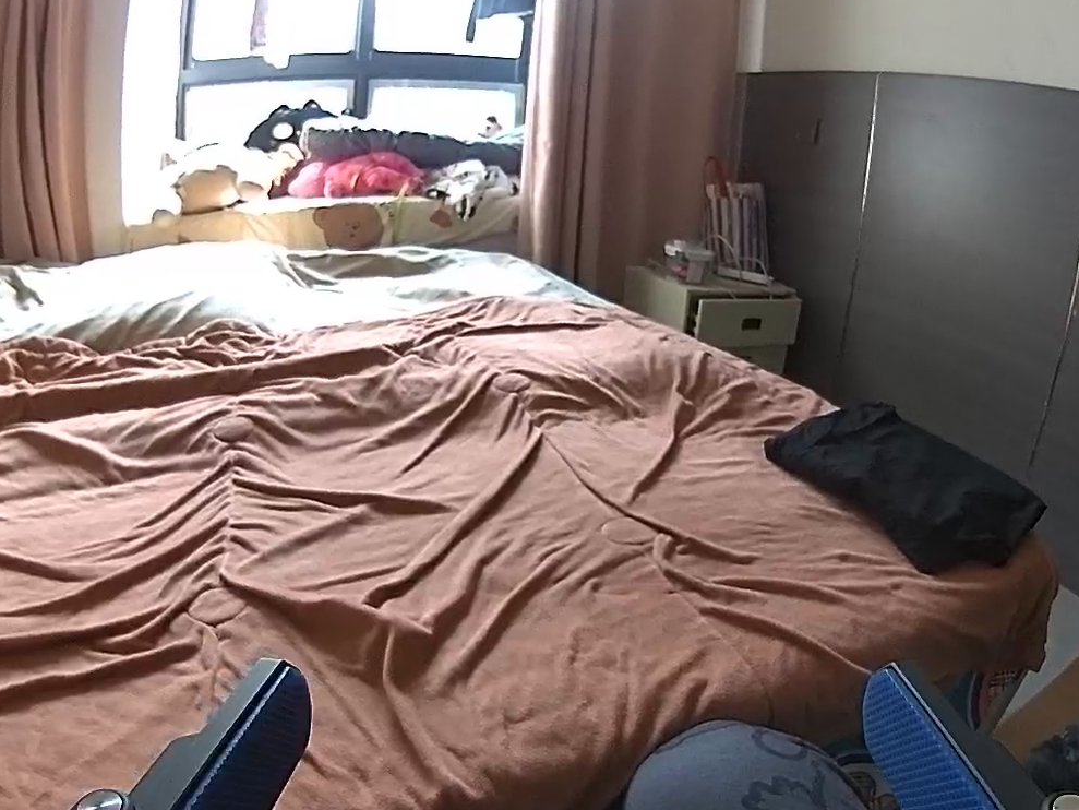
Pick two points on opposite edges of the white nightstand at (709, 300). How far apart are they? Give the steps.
Actual size ≈ 53.3 cm
Endpoints: (629, 268), (794, 334)
Size in pixels = √((794 − 629)² + (334 − 268)²) = 178 px
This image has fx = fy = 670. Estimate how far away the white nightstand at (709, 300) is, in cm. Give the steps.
Depth = focal length × actual size ÷ size in pixels = 670 × 53.3 ÷ 178 = 200.6 cm
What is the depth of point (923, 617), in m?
0.526
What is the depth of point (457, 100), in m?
2.457
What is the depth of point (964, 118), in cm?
129.3
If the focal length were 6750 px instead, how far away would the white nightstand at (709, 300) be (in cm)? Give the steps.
Depth = focal length × actual size ÷ size in pixels = 6750 × 53.3 ÷ 178 = 2021.2 cm
